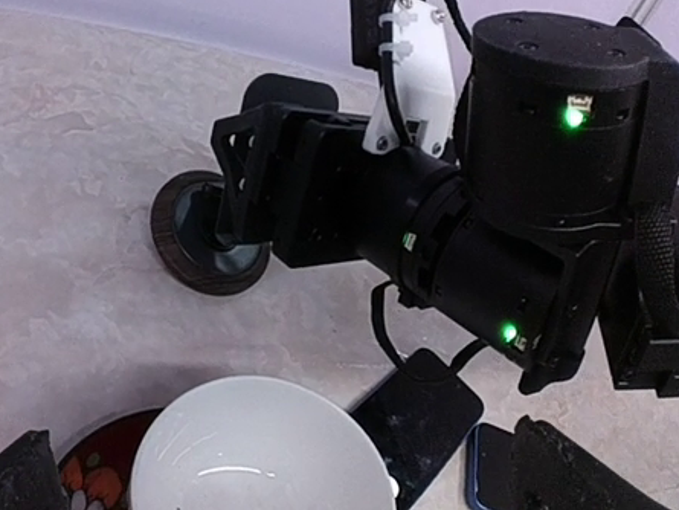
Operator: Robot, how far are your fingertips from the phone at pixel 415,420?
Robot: 27.2 centimetres
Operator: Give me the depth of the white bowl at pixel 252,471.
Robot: 24.4 centimetres
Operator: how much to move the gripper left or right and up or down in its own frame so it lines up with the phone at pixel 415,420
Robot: Right by 9.1 centimetres, down by 19.3 centimetres
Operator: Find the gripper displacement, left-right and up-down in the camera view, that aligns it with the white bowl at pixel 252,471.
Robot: Left by 1.4 centimetres, down by 14.3 centimetres
